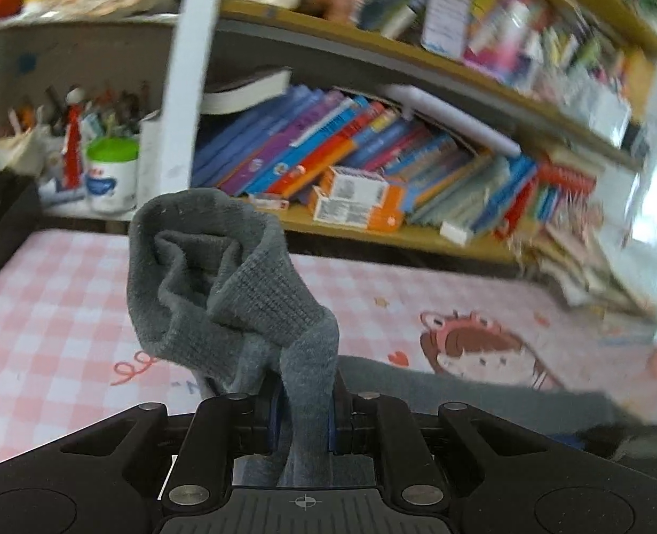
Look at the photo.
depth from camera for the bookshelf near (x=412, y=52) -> 19.1 in or so.
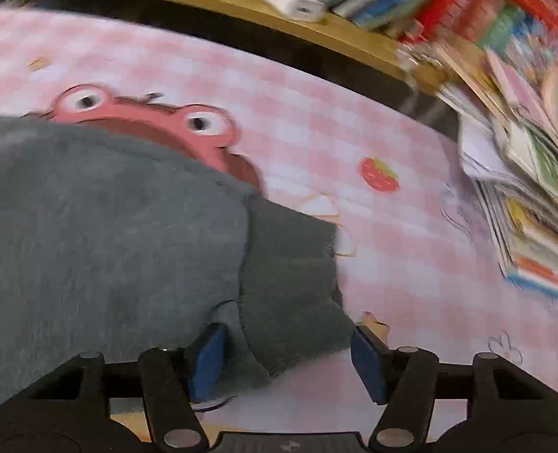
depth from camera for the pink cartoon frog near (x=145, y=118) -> 8.9 in or so.
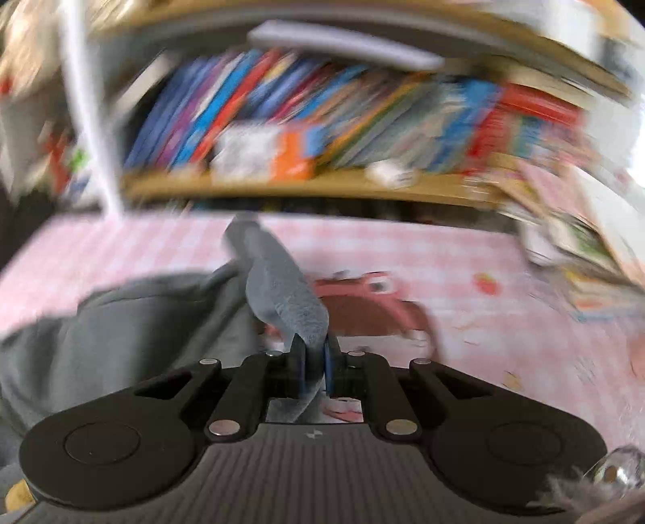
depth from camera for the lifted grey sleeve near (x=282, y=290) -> 6.1 in or so.
